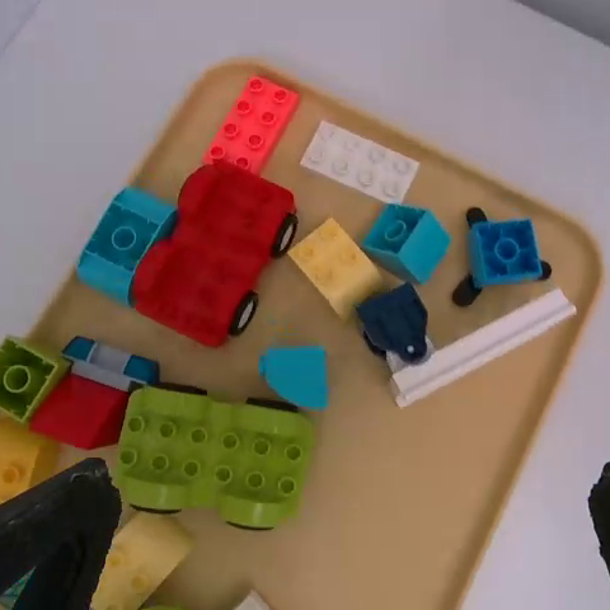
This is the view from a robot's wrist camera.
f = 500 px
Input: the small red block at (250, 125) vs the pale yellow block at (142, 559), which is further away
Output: The small red block.
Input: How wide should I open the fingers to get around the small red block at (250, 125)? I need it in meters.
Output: The small red block at (250, 125): about 0.03 meters.
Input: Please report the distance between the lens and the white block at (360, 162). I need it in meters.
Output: Roughly 0.29 meters from the viewpoint.
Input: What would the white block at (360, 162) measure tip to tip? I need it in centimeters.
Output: Roughly 7 centimeters.
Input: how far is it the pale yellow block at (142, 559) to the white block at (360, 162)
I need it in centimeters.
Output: The distance is about 24 centimeters.
